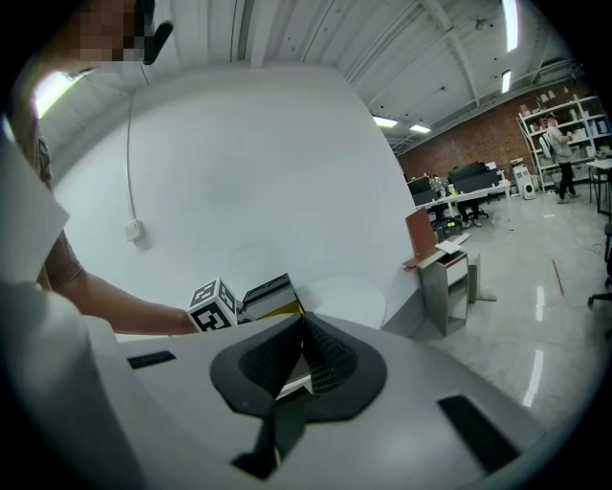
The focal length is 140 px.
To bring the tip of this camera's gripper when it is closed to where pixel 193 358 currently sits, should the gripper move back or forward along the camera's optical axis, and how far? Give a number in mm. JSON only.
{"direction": "back", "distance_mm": 65}

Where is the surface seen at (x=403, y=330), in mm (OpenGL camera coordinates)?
(831, -777, -1026)

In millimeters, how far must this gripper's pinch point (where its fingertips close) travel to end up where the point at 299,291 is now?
504

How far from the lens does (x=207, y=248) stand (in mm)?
600

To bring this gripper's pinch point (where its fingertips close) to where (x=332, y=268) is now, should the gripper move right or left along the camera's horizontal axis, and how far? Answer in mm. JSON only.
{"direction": "right", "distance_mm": 144}

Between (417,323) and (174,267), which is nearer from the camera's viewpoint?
(174,267)

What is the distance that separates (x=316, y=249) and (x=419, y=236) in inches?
42.31

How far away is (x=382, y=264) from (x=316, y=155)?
88.4cm

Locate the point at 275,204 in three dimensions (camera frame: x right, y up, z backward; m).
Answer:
(-0.172, 0.201, -0.733)

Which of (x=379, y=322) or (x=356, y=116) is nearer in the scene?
(x=379, y=322)

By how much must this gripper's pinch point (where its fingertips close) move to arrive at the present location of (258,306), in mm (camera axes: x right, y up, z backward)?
(-161, -162, -341)

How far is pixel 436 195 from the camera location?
2.329 m

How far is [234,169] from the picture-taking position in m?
0.661

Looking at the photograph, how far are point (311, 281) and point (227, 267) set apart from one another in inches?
17.30

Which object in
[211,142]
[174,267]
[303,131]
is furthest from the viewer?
[303,131]

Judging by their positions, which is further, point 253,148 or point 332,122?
point 332,122

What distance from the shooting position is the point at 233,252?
645 millimetres

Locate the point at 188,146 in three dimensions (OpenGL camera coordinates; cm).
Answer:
(-65.5, 52.4, -56.6)

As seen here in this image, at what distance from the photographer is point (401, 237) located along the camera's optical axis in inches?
42.91

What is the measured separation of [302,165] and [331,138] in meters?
0.359

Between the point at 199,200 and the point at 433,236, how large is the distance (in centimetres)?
198.9

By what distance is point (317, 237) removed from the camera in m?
0.809

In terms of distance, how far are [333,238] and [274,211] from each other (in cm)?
36.7

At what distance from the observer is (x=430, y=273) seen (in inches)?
37.34

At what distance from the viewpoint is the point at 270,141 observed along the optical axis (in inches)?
29.04

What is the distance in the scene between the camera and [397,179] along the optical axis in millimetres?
1138

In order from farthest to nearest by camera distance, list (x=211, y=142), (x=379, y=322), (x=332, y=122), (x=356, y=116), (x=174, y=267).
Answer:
1. (x=356, y=116)
2. (x=332, y=122)
3. (x=211, y=142)
4. (x=174, y=267)
5. (x=379, y=322)
